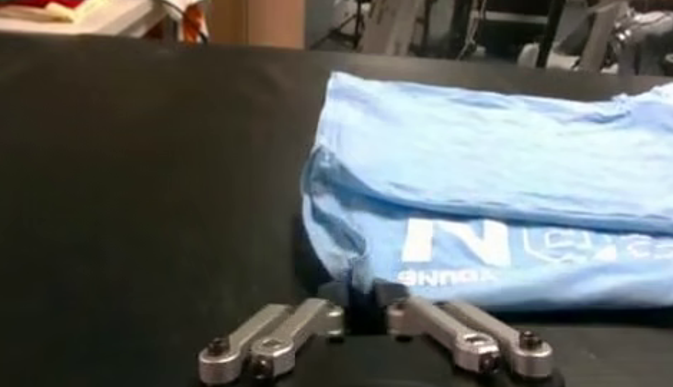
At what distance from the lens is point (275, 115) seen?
407 millimetres

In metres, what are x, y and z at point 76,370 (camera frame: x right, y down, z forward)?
(-0.104, 0.071, 0.190)

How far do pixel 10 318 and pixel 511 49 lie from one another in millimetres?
4089

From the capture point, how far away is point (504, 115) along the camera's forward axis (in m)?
0.436

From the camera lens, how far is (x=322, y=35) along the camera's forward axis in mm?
3714

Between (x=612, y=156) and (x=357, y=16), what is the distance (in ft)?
10.792

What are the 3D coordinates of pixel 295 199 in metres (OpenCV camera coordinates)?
(-0.026, 0.004, 0.302)

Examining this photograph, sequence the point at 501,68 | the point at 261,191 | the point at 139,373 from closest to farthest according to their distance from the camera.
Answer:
the point at 139,373 → the point at 261,191 → the point at 501,68

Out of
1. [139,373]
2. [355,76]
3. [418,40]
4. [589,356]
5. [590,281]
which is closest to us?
[139,373]

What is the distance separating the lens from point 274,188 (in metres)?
0.311

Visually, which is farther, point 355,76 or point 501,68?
point 501,68

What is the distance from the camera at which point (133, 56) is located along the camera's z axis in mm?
506

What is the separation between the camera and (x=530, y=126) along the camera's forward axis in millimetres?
420

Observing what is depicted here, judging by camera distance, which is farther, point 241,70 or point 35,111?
point 241,70

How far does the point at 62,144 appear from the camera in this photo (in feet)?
1.111

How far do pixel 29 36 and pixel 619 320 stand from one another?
63.1cm

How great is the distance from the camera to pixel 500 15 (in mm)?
3697

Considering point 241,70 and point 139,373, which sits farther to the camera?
point 241,70

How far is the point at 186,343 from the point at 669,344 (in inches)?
8.84

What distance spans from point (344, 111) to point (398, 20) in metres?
2.199

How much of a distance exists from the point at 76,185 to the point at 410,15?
2.323 meters

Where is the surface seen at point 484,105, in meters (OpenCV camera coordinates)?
(0.143, -0.085, 0.451)

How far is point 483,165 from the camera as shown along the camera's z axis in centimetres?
35.3
